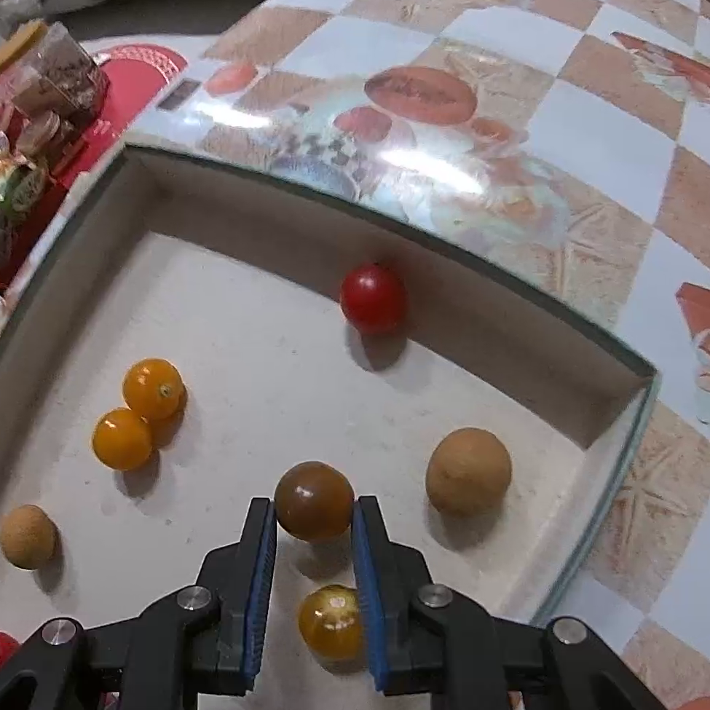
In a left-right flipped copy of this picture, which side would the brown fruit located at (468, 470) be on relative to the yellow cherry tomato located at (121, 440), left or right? Left.
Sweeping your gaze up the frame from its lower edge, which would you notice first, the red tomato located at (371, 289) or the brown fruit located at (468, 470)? The brown fruit.
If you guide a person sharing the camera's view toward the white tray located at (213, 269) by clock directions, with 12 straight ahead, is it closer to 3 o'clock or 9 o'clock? 9 o'clock.
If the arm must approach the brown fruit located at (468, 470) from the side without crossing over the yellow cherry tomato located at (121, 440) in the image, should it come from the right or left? Right.
